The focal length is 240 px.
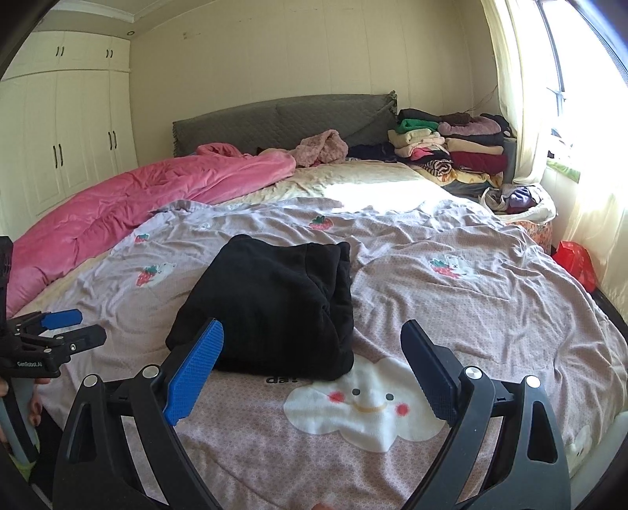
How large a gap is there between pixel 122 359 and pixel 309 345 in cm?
25.9

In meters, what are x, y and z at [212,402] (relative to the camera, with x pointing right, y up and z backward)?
(-0.098, -0.143, -0.192)

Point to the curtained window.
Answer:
(550, 79)

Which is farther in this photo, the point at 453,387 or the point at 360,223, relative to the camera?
the point at 360,223

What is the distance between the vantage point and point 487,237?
41.1cm

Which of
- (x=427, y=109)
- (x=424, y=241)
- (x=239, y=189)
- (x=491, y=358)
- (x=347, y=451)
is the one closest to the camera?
(x=347, y=451)

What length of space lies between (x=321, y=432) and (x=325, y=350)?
7.7cm

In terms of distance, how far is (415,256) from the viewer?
0.394 meters

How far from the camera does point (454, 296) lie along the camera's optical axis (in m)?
0.290

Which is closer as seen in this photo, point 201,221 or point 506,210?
point 201,221

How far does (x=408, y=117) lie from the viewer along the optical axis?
150.4 centimetres

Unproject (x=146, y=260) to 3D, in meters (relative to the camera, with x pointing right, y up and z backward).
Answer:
(-0.394, -0.007, -0.480)

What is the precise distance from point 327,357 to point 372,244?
0.977 ft

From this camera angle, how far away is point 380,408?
0.585 ft

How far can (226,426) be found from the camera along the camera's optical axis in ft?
0.565

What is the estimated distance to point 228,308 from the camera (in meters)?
0.237

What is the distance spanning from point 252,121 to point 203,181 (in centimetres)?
132.4

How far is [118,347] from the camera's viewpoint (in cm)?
24.2

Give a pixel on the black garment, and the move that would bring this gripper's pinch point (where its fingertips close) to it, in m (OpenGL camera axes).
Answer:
(275, 306), offset (-0.038, -0.013, -0.111)
